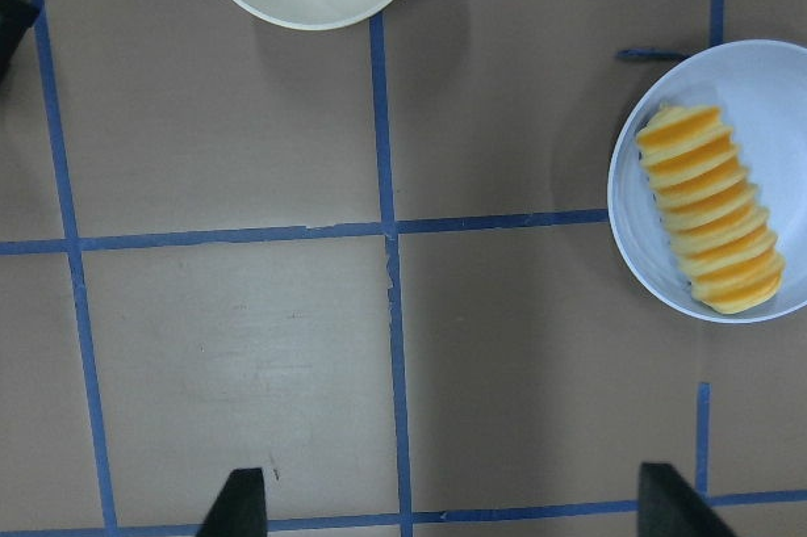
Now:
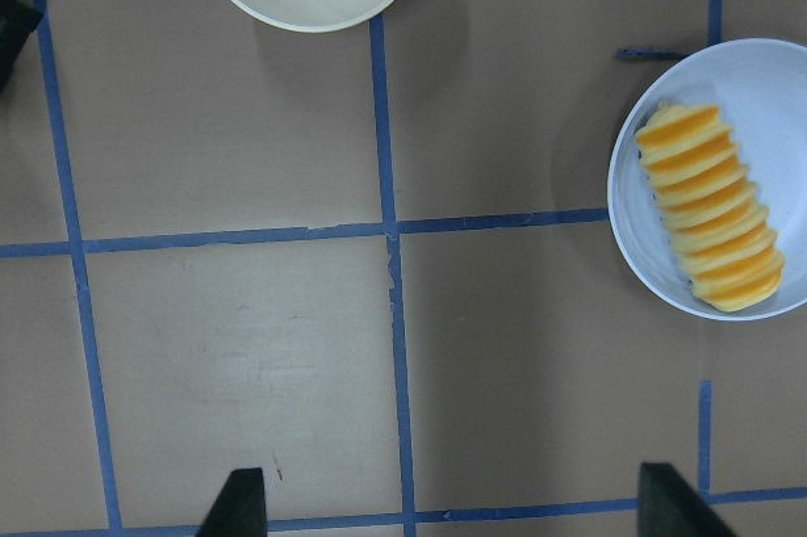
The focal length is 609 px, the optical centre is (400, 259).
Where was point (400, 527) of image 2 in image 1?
[397, 527]
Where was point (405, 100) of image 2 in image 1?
[404, 99]
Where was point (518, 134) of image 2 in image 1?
[518, 134]
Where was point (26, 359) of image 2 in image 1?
[22, 357]
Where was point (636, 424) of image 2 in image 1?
[634, 426]
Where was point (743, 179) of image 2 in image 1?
[743, 181]
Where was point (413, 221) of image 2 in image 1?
[412, 221]
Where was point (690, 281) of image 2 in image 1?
[690, 283]
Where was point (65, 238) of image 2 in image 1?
[61, 235]
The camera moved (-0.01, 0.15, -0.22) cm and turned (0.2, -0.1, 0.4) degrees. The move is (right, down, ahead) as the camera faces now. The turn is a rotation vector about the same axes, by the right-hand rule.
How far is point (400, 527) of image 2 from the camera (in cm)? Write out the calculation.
Same point in image 1: (397, 527)
Lens distortion: small
Without the rotation = (397, 527) rotated by (-0.2, 0.1, -0.4) degrees = (400, 530)
Disparity in y = 530 - 527 = 3 px, too small to triangulate
Estimated depth ≈ 50.2 cm
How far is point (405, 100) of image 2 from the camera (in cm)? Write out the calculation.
Same point in image 1: (404, 99)
Lens distortion: small
Without the rotation = (404, 99) rotated by (-0.2, 0.1, -0.4) degrees = (404, 101)
Disparity in x = 404 - 405 = -1 px, too small to triangulate
Estimated depth ≈ 44.8 cm
